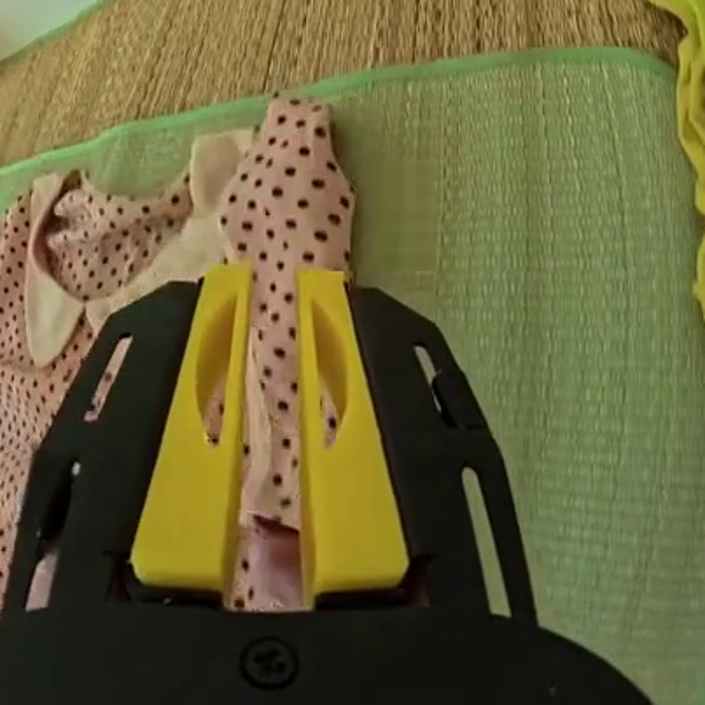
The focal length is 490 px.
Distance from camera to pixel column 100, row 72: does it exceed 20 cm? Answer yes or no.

Yes

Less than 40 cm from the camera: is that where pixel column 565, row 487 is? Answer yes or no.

Yes

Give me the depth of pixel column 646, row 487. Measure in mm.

Somewhere near 173 mm.

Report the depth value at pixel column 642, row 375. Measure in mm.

It's about 180 mm away.

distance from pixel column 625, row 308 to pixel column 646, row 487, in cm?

The distance is about 7.0 cm.

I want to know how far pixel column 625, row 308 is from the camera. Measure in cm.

Estimated at 18.7 cm.

